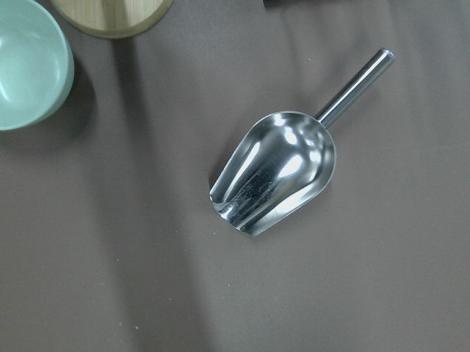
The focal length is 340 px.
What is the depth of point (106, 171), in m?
0.385
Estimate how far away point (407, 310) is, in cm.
39.4
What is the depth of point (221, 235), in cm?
38.9
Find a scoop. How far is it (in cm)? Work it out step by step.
Position in the image: (281, 164)
Endpoints: (290, 111), (332, 173)
Size in pixels = √((332 - 290)² + (173 - 111)²) = 75 px
Real size ≈ 7.7 cm
Depth = focal length · real size / size in pixels = 340 · 7.7 / 75 = 34.9 cm
